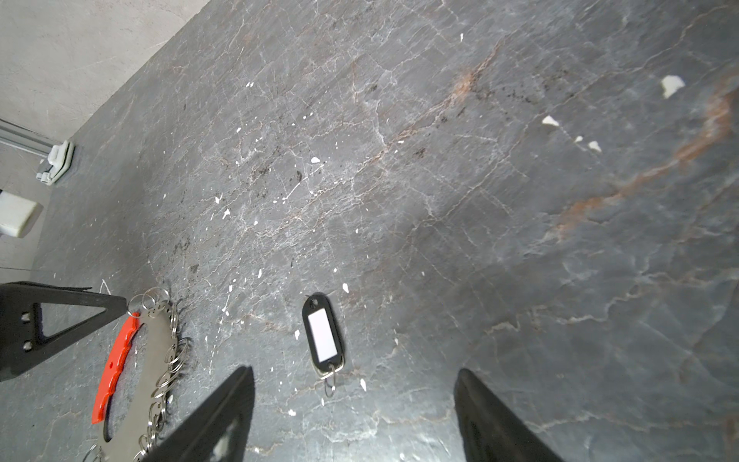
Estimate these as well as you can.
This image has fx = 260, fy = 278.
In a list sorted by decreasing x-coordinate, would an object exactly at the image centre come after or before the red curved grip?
Before
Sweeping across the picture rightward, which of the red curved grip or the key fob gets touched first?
The red curved grip
